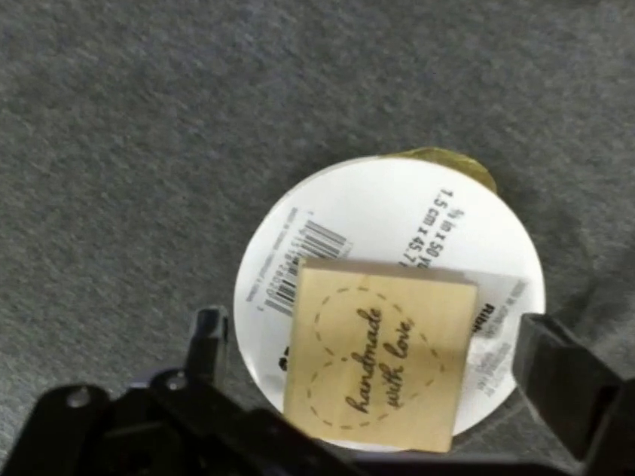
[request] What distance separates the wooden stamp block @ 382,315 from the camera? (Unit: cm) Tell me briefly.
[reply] Seen from the camera, the wooden stamp block @ 382,315 lies at a depth of 15.8 cm.
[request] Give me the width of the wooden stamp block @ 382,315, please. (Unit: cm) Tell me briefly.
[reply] Measured across, the wooden stamp block @ 382,315 comes to 5.0 cm.
